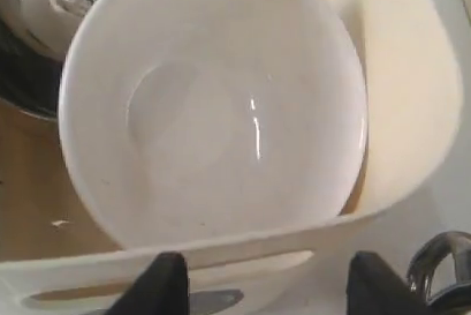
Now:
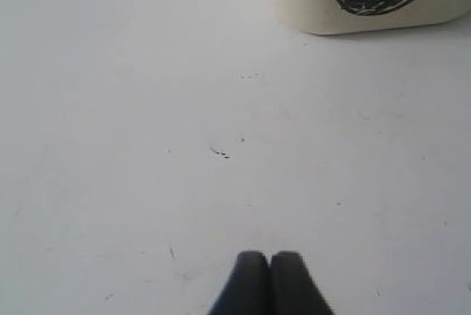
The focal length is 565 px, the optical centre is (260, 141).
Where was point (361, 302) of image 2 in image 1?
out of view
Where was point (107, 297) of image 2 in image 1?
out of view
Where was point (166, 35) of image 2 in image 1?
out of view
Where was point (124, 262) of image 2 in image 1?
out of view
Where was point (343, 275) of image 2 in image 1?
out of view
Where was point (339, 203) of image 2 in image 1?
out of view
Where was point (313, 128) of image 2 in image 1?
out of view
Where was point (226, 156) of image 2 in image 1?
out of view
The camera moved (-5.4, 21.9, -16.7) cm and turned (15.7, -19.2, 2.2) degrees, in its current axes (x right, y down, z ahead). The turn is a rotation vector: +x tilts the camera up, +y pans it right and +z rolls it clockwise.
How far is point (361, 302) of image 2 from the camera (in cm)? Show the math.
In image 1: out of view, so can't triangulate
Estimated depth ≈ 24.8 cm
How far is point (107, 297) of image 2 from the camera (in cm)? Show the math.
In image 1: out of view, so can't triangulate
Estimated depth ≈ 25.9 cm
